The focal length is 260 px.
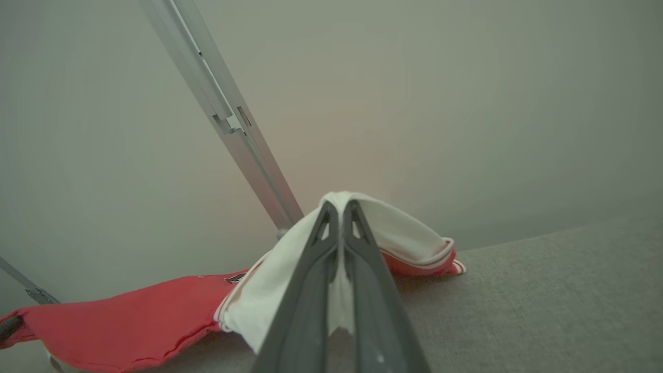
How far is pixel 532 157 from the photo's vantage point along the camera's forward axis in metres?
0.43

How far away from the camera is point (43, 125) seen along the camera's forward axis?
0.49m

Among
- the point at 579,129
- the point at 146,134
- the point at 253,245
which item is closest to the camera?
the point at 579,129

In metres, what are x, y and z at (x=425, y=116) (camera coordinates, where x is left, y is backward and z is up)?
(-0.156, -0.413, 0.111)

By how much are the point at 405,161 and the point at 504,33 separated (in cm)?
22.8

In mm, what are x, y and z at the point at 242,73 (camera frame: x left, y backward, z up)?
(139, -405, 178)

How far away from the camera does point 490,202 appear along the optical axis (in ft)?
1.59

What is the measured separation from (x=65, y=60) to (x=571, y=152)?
34.54 inches

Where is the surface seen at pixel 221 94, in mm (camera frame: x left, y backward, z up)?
(181, -428, 153)

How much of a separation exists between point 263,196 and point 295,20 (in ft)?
1.07

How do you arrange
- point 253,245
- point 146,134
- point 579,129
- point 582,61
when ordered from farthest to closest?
point 253,245 > point 146,134 > point 579,129 > point 582,61

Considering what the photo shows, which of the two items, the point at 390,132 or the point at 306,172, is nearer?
the point at 390,132

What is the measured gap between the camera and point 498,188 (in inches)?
18.38

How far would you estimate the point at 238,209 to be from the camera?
1.851ft

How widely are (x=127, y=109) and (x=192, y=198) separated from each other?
209mm

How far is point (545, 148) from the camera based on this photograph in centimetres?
42.0

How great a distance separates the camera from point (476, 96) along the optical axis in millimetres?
388

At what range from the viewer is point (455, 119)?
410mm

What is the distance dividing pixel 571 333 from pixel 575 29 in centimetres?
41.0

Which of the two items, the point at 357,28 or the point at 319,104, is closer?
the point at 357,28

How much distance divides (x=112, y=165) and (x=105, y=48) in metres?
0.24

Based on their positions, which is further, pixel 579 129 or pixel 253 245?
pixel 253 245

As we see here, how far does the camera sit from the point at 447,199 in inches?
19.36
